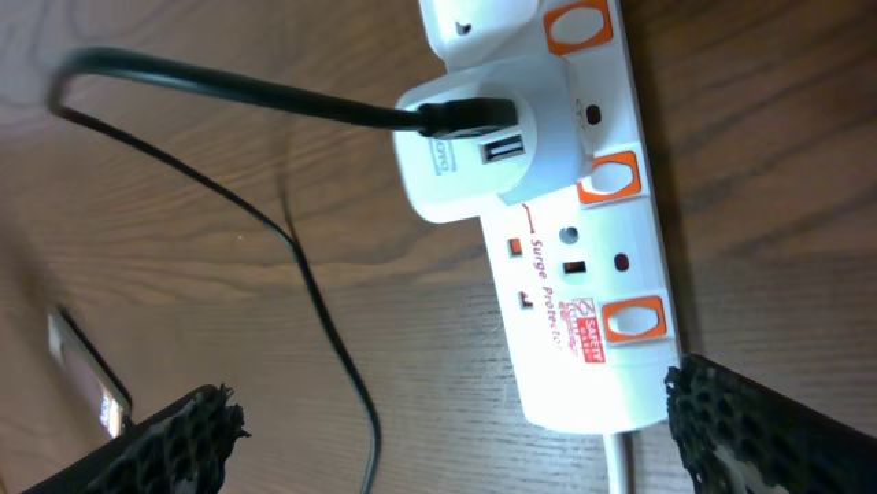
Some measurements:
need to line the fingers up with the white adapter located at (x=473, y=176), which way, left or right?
right
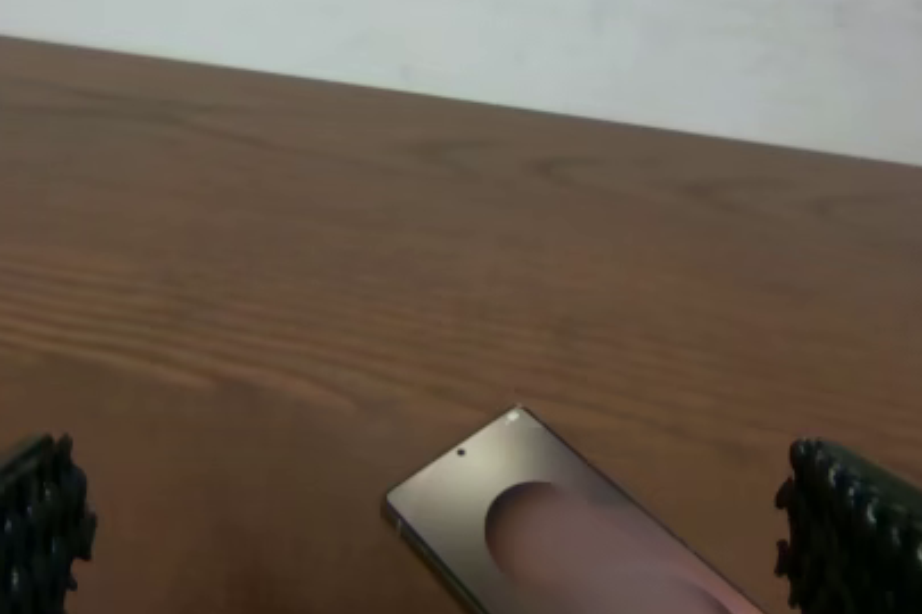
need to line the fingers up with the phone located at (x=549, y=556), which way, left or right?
right
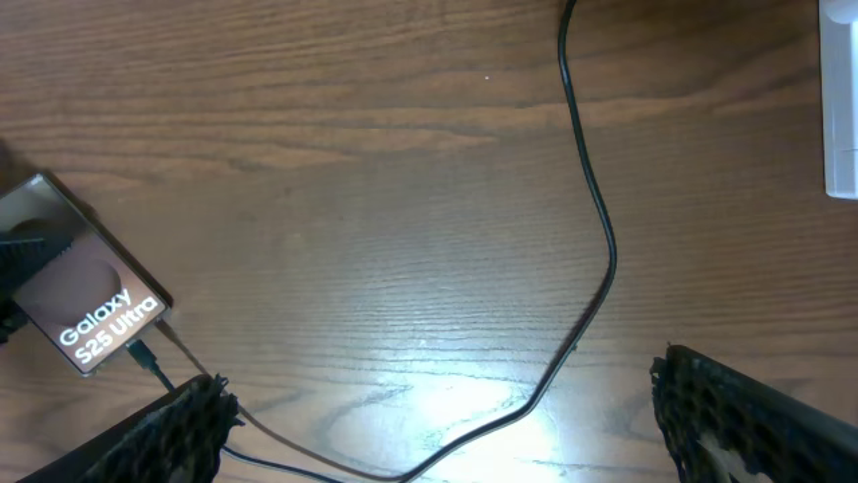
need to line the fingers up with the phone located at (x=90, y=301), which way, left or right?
left
